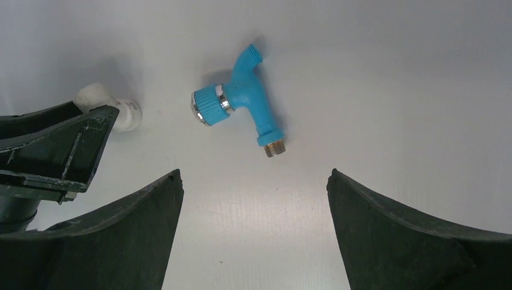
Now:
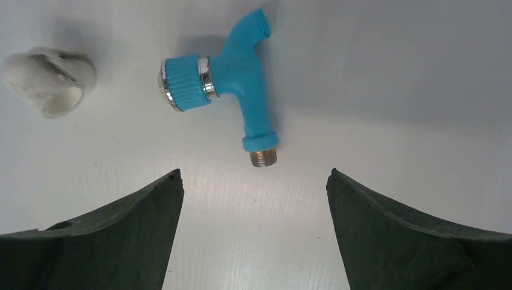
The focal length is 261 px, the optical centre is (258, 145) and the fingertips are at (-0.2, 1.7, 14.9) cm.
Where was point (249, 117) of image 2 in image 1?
[258, 120]
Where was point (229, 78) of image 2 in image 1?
[238, 95]
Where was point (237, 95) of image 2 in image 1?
[247, 107]
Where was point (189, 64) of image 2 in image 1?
[210, 91]
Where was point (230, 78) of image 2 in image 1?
[239, 95]
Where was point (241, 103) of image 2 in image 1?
[251, 111]
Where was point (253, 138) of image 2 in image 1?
[263, 135]
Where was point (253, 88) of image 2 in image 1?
[256, 98]
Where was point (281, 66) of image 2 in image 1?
[276, 80]
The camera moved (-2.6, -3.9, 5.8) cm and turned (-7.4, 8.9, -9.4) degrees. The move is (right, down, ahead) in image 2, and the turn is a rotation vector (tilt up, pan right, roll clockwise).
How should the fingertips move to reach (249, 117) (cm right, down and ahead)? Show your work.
Match in image 1: (258, 120)
Lens distortion: small
Without the rotation = (258, 120) rotated by (7.4, -8.9, 9.4) degrees = (224, 82)
Shift in y = 82 - 117 = -35 px
Pixels from centre = 82 - 145 = -63 px
Depth = (focal length · move down - pixels from centre · move ahead) / shift = (261 · (-3.9) - (-63) · 5.8) / (-35) = (-1017.9 - (-365.4)) / (-35) = -652.5 / (-35) = 18.6 cm
Right of the camera = (x - centre x) · depth / focal length = (249 - 258) · 18.6 / 261 = -0.6 cm
Down from the camera = (y - centre y) · depth / focal length = (117 - 145) · 18.6 / 261 = -2.0 cm
From the fingertips = (right, down, depth) - fingertips = (-0.6, -2.0, 18.6) - (-0.2, 1.7, 14.9) = (-0.4, -3.7, 3.7) cm
If I closed now, would that point be between the fingertips? no
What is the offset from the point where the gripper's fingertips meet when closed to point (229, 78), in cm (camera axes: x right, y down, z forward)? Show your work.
Match in image 1: (238, 95)
Lens distortion: small
Without the rotation = (238, 95) rotated by (7.4, -8.9, 9.4) degrees = (207, 51)
Shift in y = 51 - 78 = -27 px
Pixels from centre = 51 - 145 = -94 px
Depth = (focal length · move down - pixels from centre · move ahead) / shift = (261 · (-3.9) - (-94) · 5.8) / (-27) = (-1017.9 - (-545.2)) / (-27) = -472.7 / (-27) = 17.5 cm
Right of the camera = (x - centre x) · depth / focal length = (229 - 258) · 17.5 / 261 = -1.9 cm
Down from the camera = (y - centre y) · depth / focal length = (78 - 145) · 17.5 / 261 = -4.5 cm
From the fingertips = (right, down, depth) - fingertips = (-1.9, -4.5, 17.5) - (-0.2, 1.7, 14.9) = (-1.7, -6.2, 2.6) cm
If I closed now, would that point be between the fingertips? no
